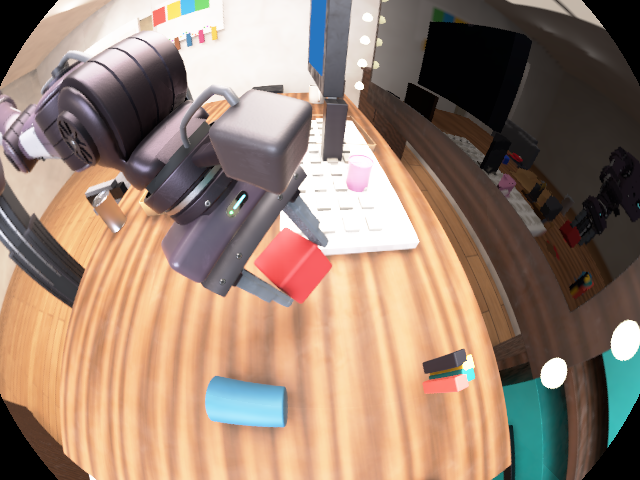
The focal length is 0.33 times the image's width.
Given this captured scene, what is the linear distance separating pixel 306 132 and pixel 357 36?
321.1cm

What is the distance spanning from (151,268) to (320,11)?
747 millimetres

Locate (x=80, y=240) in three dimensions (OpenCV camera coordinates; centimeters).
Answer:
(-254.5, 0.5, 123.5)

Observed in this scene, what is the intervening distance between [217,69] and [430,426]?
3.478 metres

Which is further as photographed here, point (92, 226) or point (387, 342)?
point (92, 226)

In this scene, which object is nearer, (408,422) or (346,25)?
(408,422)

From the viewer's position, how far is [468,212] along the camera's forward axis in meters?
0.455

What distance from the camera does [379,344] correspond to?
0.929 ft

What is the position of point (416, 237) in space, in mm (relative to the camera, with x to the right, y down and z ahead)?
(187, -5, 386)

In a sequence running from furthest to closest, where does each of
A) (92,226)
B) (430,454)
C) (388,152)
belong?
(92,226)
(388,152)
(430,454)

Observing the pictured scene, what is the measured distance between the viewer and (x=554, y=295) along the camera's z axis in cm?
20.4

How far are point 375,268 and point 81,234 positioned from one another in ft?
9.395

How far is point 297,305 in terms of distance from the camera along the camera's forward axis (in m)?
0.318

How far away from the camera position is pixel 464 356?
15.3cm

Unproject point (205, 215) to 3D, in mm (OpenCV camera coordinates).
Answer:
(-66, -14, 111)

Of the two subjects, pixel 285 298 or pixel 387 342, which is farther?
pixel 387 342

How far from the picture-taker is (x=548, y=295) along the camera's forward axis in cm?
21.8

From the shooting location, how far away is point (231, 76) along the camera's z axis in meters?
2.123

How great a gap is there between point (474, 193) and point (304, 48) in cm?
287.2

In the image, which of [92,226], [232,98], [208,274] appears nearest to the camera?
[232,98]

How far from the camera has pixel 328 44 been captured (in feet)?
1.108

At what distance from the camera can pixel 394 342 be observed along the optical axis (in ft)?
0.934

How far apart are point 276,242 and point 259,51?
3037 mm
